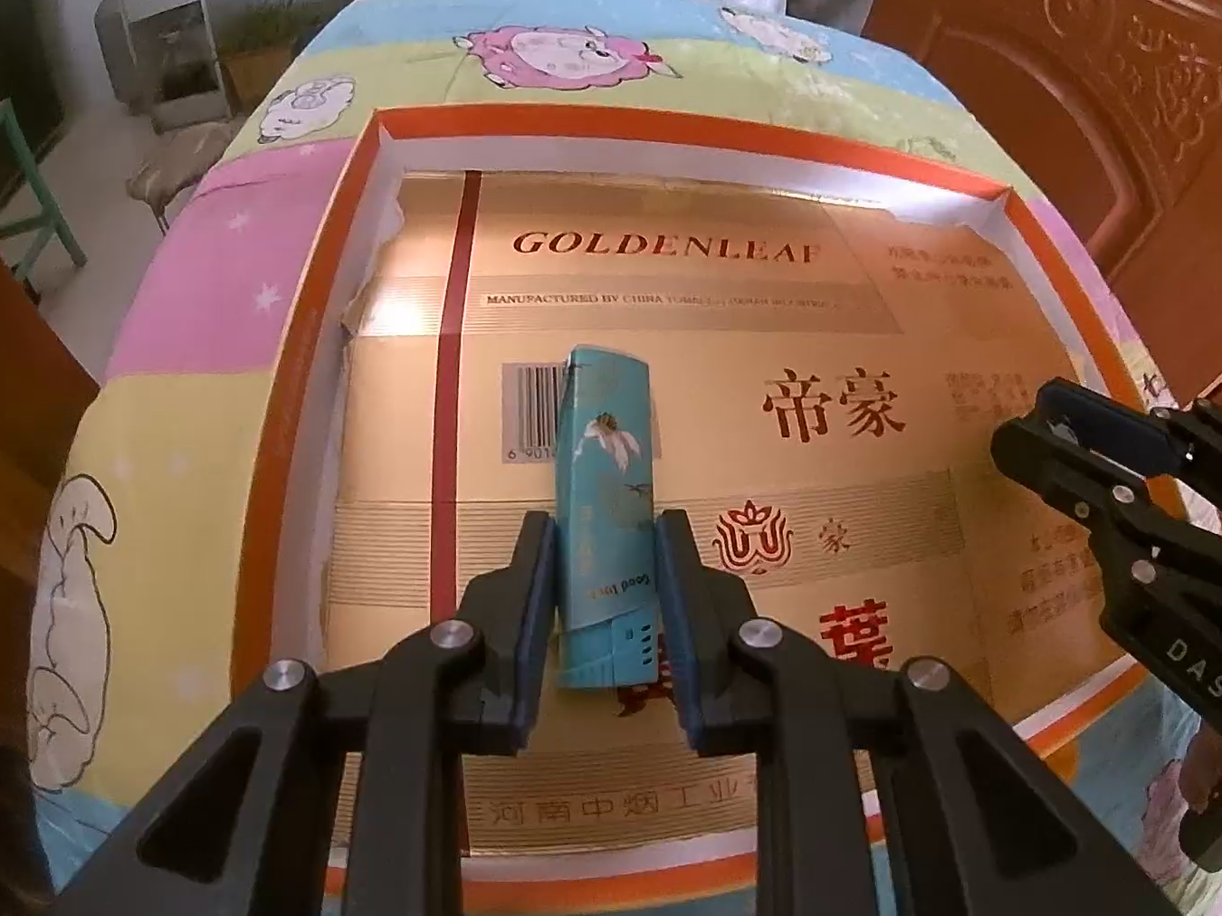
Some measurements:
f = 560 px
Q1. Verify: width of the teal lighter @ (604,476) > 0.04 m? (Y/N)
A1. N

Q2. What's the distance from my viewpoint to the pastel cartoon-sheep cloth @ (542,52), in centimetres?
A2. 28.9 cm

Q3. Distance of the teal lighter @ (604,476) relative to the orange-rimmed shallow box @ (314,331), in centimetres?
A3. 8.4 cm

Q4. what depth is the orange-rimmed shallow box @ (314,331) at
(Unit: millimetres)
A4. 131 mm

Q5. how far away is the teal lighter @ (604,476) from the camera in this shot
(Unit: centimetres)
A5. 12.3 cm

